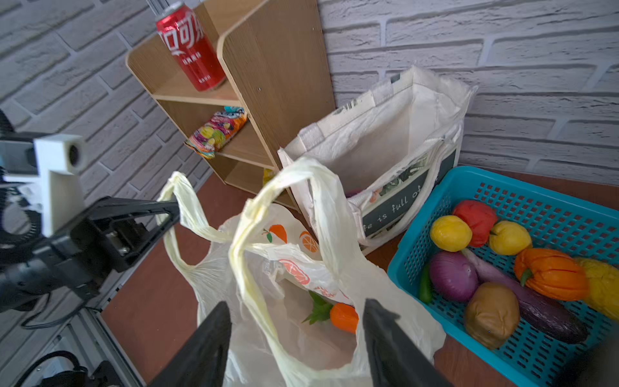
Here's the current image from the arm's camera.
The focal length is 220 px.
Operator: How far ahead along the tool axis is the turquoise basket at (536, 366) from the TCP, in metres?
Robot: roughly 0.104 m
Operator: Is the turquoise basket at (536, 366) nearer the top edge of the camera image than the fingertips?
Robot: no
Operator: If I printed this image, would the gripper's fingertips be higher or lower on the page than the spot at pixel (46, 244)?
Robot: lower
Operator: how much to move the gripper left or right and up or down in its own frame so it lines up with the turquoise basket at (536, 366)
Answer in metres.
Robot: right 0.341 m, then down 0.260 m
